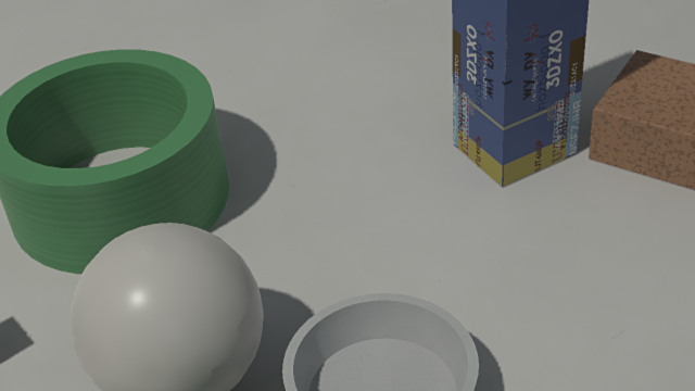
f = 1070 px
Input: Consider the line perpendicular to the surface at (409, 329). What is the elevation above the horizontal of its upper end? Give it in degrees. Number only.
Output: 14
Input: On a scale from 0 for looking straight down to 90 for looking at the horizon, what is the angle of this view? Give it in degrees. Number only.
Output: 50
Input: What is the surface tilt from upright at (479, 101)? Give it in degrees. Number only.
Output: 0
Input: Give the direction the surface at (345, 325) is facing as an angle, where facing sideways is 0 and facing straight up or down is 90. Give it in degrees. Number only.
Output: 13
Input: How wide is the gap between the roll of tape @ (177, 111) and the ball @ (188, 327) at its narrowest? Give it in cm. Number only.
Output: 3.3
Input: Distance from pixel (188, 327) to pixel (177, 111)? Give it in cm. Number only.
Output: 16.2
